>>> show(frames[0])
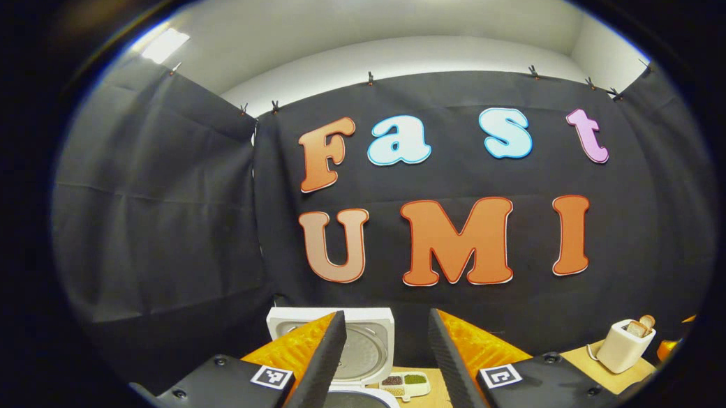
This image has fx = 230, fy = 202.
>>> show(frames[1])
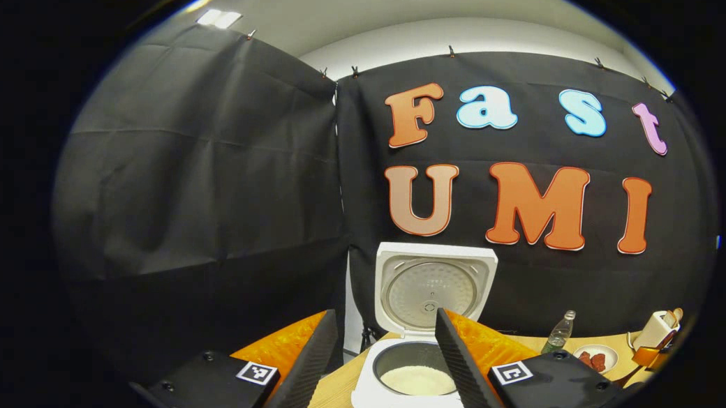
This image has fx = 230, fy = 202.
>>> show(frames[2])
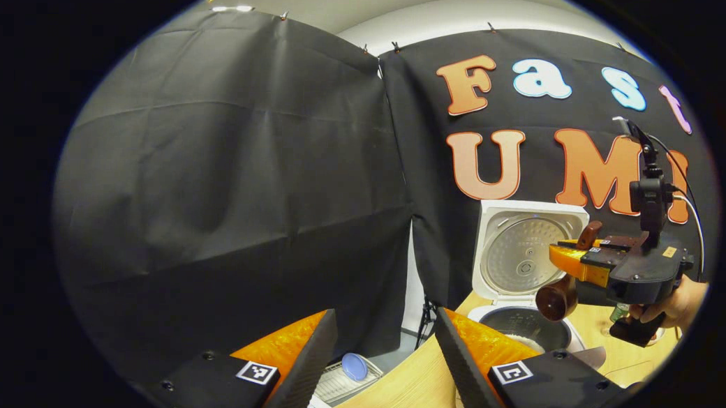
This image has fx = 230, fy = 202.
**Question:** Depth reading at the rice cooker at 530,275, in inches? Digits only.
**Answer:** 14.4

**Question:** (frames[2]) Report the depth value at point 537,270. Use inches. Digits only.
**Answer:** 14.0

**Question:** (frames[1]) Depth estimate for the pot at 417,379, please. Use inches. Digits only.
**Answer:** 14.2

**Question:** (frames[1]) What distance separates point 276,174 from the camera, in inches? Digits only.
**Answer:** 31.6

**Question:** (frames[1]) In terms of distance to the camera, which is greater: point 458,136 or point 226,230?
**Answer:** point 458,136

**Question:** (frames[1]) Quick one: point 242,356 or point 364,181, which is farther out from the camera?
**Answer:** point 364,181

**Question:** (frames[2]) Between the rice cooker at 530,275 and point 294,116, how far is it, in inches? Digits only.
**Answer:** 32.0

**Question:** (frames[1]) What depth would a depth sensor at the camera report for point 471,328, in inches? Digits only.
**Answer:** 3.9

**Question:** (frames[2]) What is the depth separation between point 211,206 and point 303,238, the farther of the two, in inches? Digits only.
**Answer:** 7.6

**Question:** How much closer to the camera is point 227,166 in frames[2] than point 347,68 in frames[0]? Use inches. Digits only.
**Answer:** 24.8

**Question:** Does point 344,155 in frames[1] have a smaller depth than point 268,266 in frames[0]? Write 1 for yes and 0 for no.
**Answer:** 0

